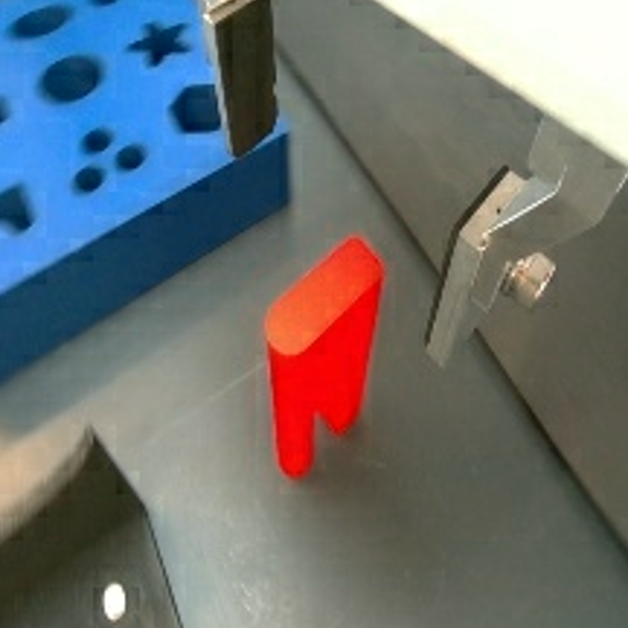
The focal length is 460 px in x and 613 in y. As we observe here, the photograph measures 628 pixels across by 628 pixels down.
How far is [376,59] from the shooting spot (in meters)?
0.341

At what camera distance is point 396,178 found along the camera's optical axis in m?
0.326

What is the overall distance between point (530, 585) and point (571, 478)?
0.178 ft

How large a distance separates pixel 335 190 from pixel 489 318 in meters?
0.134

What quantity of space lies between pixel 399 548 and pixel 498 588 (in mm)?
51

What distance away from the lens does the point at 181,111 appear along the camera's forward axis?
316 mm

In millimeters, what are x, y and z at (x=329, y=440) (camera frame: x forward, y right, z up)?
(259, 9, -54)

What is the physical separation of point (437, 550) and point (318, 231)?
176 mm

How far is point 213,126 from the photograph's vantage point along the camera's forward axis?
1.094 ft

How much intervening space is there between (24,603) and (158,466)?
7.4 centimetres

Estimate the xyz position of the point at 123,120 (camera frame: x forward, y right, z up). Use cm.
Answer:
(29.6, -12.5, 9.5)

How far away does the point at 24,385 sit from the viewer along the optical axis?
269 mm

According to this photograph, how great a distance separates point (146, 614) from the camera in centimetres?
21.3

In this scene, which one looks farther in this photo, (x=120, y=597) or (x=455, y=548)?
(x=455, y=548)

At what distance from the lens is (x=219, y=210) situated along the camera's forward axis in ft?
0.977

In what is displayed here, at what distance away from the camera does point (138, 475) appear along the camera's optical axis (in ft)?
0.813

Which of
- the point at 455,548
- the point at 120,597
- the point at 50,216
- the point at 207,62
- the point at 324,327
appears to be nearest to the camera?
the point at 324,327

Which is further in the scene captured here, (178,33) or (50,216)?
(178,33)

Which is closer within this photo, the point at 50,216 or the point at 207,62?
the point at 50,216

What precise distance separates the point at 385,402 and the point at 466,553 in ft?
0.244

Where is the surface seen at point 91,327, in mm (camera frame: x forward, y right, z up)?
(287, -141, -6)

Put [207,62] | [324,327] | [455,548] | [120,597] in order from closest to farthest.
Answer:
[324,327], [120,597], [455,548], [207,62]

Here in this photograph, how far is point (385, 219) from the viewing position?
331 mm
